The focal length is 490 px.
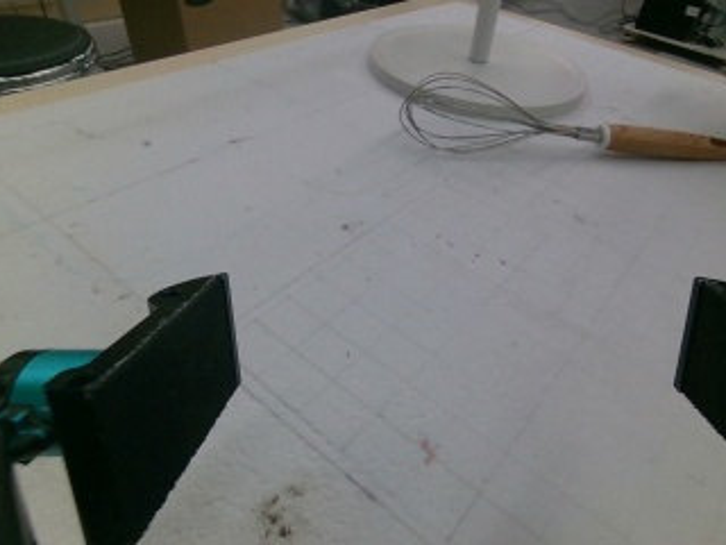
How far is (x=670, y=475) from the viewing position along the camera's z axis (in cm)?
17.6

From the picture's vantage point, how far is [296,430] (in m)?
0.185

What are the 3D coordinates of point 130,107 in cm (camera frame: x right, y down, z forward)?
(-16.6, -11.9, 37.1)

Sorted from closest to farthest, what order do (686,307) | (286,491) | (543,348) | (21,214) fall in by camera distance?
(286,491)
(543,348)
(686,307)
(21,214)

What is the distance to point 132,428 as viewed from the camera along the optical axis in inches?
2.62

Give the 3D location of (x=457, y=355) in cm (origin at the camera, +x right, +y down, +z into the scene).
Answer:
(4.2, 3.7, 21.5)

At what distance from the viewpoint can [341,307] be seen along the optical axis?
0.763 feet

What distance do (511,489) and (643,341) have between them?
0.108 meters

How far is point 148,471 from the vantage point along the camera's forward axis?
0.070 m

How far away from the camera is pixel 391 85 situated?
16.76 inches

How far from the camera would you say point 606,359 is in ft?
0.710

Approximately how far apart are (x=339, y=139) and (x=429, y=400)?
22.0 cm

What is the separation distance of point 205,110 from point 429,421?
292mm

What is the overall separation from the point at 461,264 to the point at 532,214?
73 mm

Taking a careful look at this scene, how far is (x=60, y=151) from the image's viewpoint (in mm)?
322

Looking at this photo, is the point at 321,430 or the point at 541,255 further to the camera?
the point at 541,255

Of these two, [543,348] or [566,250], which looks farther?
[566,250]

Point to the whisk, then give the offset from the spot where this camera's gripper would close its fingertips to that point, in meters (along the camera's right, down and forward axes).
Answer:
(563, 128), offset (0.133, -0.117, 0.249)
